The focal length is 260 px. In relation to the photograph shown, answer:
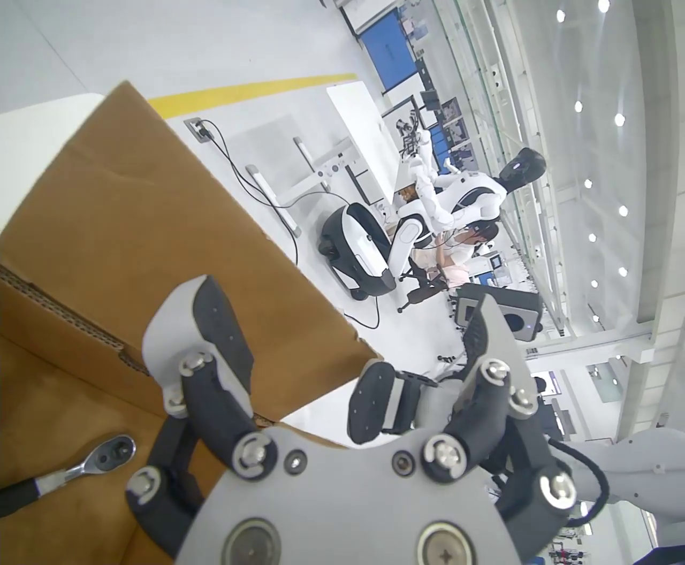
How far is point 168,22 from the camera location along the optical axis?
1254 millimetres

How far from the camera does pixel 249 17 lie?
77.00 inches

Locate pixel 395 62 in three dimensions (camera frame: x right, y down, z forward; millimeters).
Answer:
(906, -4300, 4822)

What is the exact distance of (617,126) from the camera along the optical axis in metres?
3.930

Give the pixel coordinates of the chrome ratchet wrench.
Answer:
(71, 471)

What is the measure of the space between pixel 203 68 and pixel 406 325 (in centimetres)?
270.6

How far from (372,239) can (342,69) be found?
10.495ft

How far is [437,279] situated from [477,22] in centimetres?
547.1

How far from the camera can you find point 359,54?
469.8 cm

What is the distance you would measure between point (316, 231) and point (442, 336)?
2.863 m

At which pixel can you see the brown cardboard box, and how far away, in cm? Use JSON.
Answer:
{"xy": [134, 214], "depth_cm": 11.3}

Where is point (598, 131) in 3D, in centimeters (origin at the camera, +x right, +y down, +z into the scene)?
(469.9, -284.6, 437.2)

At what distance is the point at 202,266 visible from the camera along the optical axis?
135 mm

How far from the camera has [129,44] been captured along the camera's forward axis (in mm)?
1030

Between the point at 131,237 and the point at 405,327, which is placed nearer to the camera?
the point at 131,237

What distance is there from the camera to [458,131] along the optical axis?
5524 millimetres

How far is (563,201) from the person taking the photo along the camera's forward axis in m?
5.629

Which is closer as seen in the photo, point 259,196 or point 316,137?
point 259,196

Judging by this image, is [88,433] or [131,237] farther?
[88,433]
